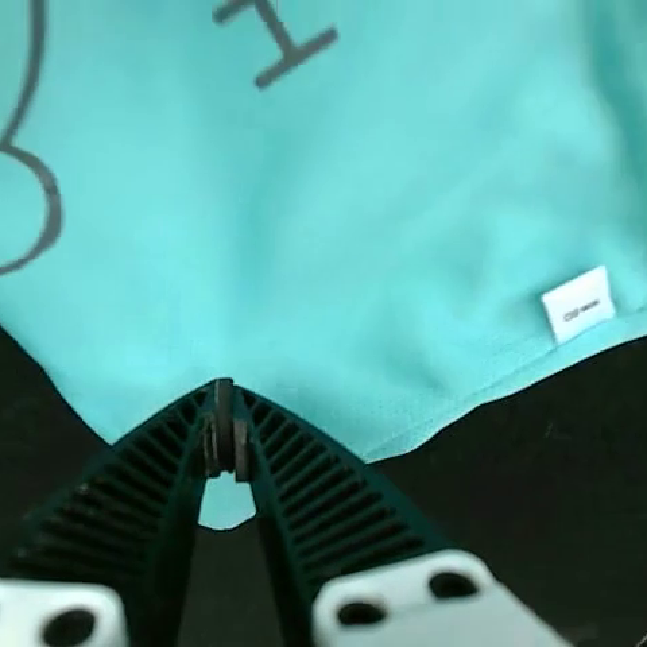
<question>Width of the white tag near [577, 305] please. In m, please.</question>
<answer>0.016 m</answer>
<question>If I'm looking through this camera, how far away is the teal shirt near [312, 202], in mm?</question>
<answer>144 mm</answer>
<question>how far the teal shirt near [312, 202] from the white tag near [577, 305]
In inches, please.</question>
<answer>2.8 in</answer>
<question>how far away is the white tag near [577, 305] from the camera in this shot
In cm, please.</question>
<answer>15.4 cm</answer>
